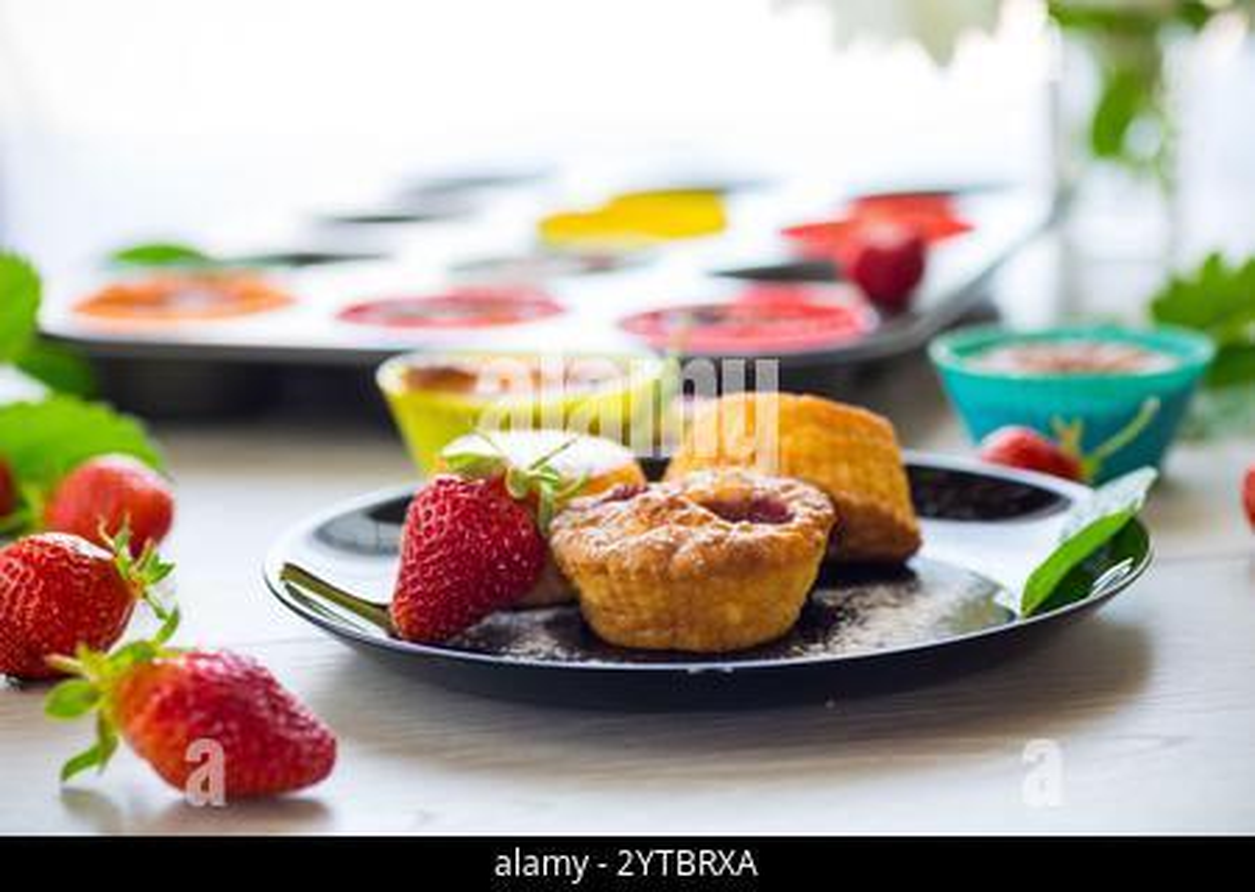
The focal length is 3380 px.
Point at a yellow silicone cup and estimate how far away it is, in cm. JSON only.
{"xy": [528, 408], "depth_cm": 89.0}
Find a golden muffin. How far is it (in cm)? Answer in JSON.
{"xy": [695, 558], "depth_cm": 71.8}
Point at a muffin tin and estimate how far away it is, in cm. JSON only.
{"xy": [536, 288], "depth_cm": 109.0}
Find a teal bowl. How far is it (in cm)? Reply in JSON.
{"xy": [1075, 388], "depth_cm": 90.2}
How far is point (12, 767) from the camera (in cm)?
70.1
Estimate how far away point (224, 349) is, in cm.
101.3
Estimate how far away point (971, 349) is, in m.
0.956
